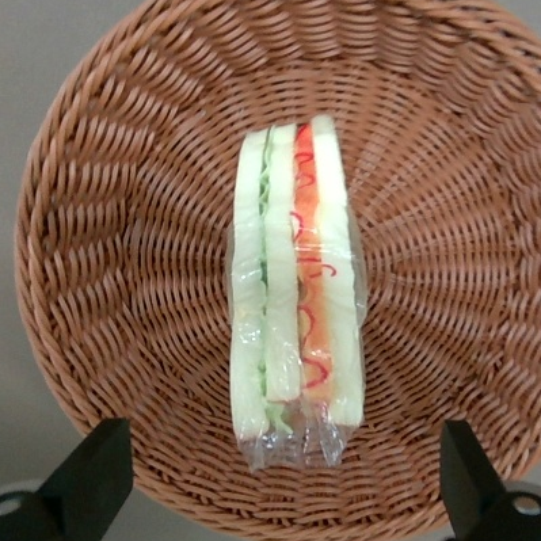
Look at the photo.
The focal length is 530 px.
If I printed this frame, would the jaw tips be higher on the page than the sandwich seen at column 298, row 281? No.
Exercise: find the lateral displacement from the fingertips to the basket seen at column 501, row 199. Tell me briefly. Roughly 4.2 inches to the right.
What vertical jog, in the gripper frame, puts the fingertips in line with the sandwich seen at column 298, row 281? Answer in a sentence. You'd move 1.4 inches up.
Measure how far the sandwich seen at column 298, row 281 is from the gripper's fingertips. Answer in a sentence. That's about 2.4 inches.
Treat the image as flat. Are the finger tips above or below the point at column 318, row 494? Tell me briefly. In the image, the finger tips are above the point at column 318, row 494.
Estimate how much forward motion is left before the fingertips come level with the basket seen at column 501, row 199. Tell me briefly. 5.2 inches forward.
